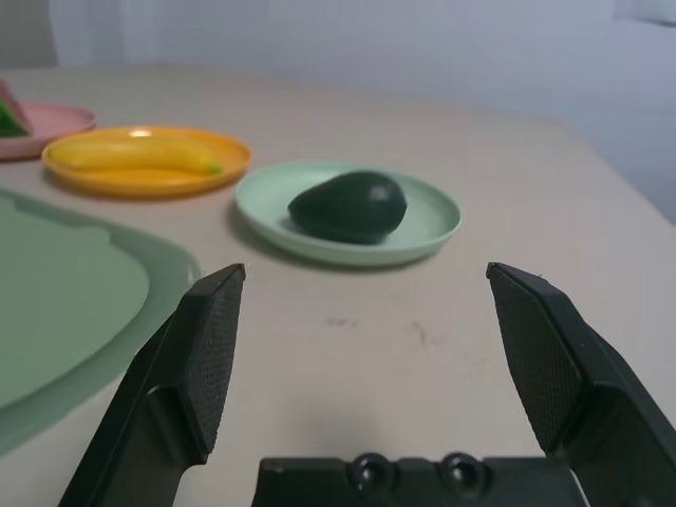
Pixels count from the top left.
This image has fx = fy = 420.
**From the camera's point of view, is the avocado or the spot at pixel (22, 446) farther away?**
avocado

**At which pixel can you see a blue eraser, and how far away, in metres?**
no blue eraser visible

